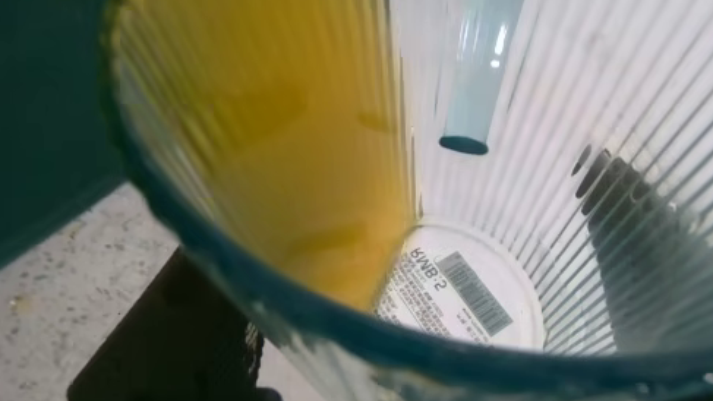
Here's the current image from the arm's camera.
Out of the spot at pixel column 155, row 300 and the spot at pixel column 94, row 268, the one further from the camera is the spot at pixel column 94, row 268.
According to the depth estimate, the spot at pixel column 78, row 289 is 220 millimetres from the camera.
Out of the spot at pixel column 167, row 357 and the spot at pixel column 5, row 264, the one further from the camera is the spot at pixel column 5, row 264.
